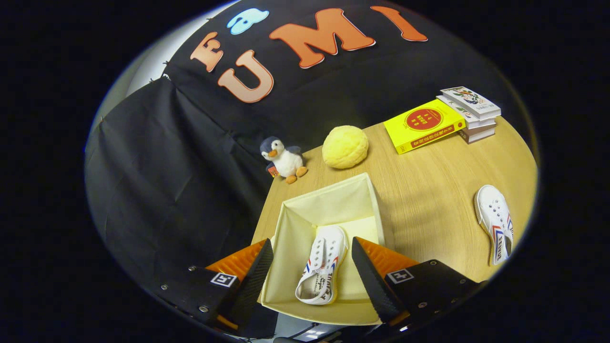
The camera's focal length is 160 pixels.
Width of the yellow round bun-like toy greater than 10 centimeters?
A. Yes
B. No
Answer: A. Yes
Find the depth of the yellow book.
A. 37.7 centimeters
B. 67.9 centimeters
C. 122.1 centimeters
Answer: A. 37.7 centimeters
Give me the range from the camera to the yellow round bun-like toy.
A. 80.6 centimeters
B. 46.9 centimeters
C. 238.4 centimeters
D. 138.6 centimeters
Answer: B. 46.9 centimeters
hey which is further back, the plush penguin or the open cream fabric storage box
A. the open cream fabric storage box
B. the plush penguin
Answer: B. the plush penguin
